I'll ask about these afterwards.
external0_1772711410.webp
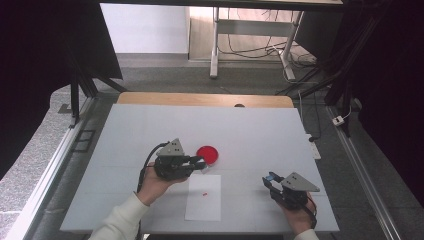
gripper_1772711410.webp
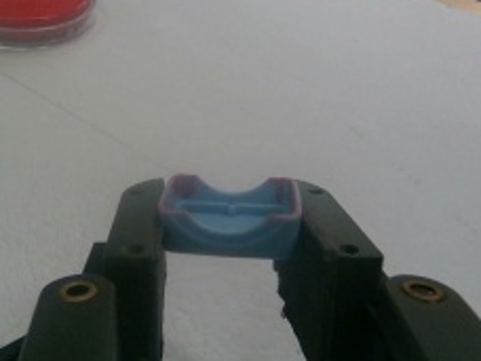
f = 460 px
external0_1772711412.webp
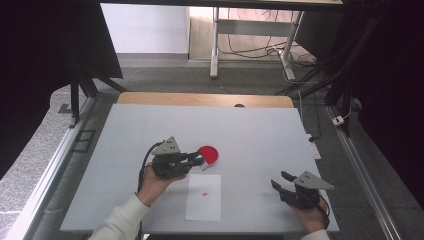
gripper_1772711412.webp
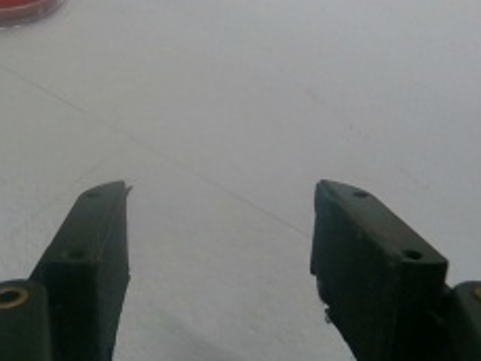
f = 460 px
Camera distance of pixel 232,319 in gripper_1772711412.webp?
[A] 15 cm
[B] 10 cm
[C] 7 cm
[A] 15 cm
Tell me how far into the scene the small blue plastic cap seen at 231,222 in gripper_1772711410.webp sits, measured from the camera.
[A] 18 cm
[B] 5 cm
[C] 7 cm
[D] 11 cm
[C] 7 cm
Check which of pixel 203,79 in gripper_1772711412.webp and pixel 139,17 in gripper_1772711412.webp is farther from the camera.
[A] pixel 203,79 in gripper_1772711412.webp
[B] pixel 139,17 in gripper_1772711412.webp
[B] pixel 139,17 in gripper_1772711412.webp
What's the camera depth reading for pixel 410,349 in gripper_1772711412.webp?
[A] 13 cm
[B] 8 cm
[B] 8 cm
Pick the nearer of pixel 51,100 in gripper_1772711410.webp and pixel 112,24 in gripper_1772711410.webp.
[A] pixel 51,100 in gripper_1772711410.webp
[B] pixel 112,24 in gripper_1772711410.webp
[A] pixel 51,100 in gripper_1772711410.webp
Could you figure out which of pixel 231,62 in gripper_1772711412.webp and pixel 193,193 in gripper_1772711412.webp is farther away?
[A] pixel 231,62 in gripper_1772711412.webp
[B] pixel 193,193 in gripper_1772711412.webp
[A] pixel 231,62 in gripper_1772711412.webp
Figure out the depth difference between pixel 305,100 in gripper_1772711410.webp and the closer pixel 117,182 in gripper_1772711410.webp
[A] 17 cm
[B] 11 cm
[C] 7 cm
[C] 7 cm
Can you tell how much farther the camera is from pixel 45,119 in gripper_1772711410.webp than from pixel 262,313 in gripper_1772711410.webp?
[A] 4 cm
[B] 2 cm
[A] 4 cm
